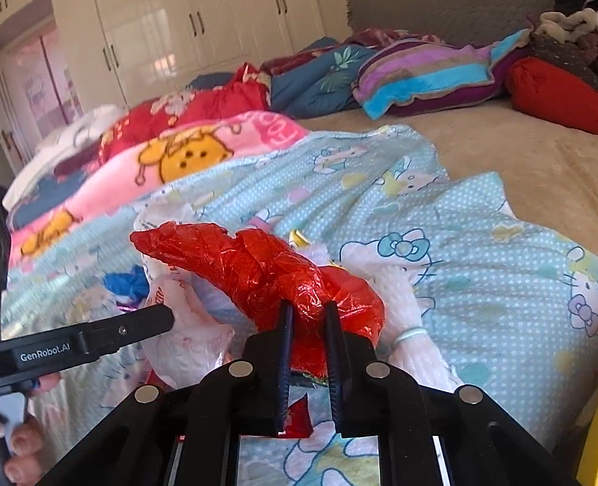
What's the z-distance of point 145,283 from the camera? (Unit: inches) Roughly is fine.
10 inches
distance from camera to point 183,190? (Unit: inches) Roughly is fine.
21 inches
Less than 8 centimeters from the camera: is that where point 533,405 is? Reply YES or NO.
NO
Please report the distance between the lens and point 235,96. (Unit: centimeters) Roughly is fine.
76 centimeters
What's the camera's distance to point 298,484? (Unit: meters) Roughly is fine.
0.13 meters
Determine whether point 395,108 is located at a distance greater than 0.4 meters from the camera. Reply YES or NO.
YES
